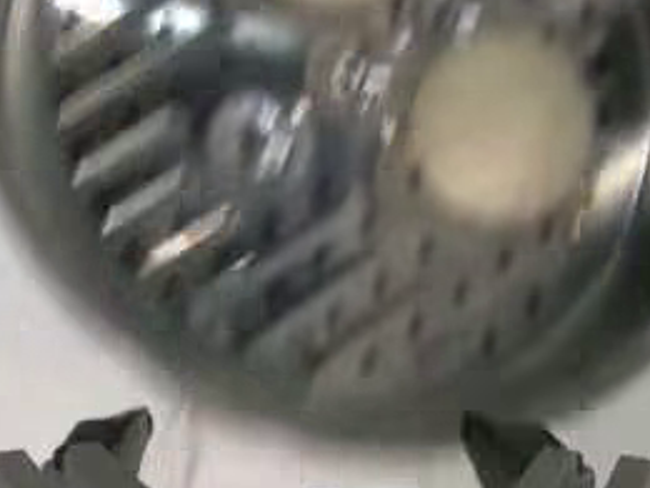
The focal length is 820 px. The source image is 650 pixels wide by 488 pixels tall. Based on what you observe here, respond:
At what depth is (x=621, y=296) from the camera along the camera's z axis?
327 millimetres

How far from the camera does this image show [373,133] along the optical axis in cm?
35.3

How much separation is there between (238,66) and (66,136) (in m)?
0.078

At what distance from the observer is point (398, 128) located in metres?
0.355

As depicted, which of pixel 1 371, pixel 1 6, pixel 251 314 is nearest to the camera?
pixel 1 6

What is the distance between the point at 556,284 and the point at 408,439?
10.9 cm

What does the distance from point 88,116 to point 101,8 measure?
0.047 metres

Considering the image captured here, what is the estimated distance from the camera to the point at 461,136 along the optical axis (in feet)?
1.082

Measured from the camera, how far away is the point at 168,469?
46.0 cm

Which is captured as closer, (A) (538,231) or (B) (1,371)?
(A) (538,231)

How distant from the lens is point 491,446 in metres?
0.208

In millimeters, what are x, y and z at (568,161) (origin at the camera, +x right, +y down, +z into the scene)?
(95, -33, 329)

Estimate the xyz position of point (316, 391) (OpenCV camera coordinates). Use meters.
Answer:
(-0.004, 0.060, 0.334)

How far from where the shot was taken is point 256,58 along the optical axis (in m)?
0.347

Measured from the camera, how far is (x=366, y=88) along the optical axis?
355 mm

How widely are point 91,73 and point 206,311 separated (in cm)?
10.9

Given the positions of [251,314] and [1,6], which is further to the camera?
[251,314]

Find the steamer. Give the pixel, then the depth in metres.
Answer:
[213, 274], 0.334 metres
